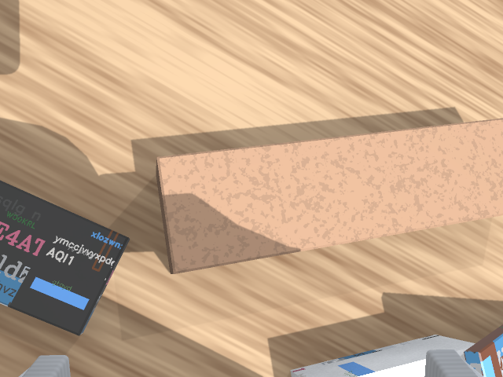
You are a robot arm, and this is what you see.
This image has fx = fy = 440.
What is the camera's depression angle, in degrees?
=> 73
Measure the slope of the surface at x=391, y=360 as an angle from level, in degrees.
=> 90
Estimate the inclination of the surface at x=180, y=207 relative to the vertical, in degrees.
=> 90
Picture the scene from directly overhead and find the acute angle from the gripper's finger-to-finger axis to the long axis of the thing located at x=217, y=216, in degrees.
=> 9
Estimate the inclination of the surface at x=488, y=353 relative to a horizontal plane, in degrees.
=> 29
